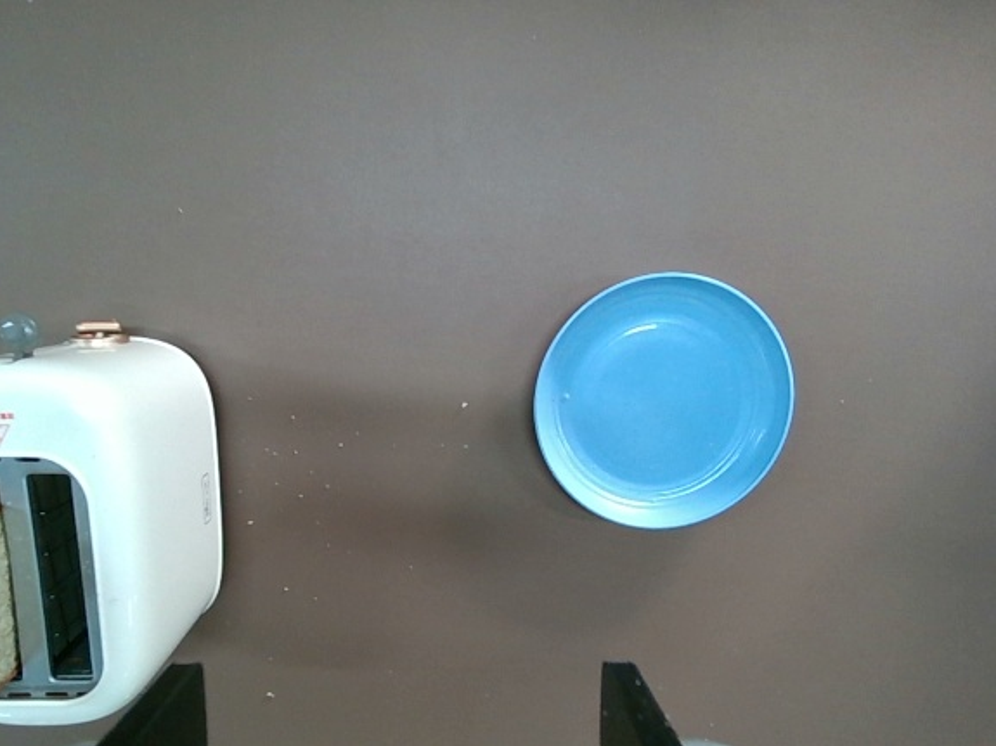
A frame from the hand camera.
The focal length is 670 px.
To grab the toaster, should the gripper head right or left in the camera's view? -> left
If the gripper moved sideways into the toaster, which side of the gripper, left or right, would trail behind the contact, as the camera sees it? -> right
